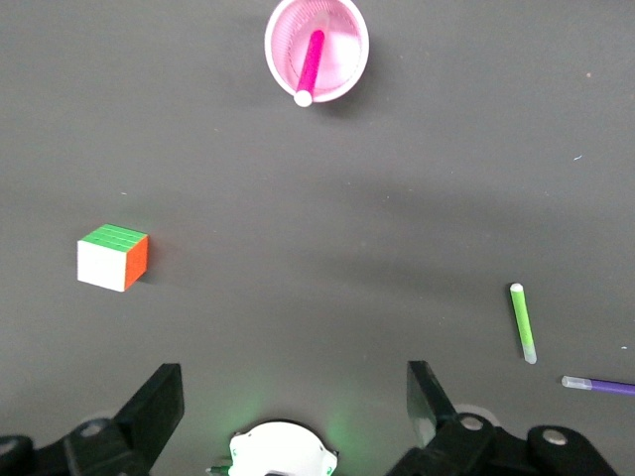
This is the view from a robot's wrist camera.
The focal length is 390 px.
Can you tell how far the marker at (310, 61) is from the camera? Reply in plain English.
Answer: That's 13.2 inches.
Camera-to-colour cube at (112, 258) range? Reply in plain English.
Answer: That's 18.9 inches.
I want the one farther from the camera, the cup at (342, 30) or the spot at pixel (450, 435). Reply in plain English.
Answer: The cup at (342, 30) sits farther back.
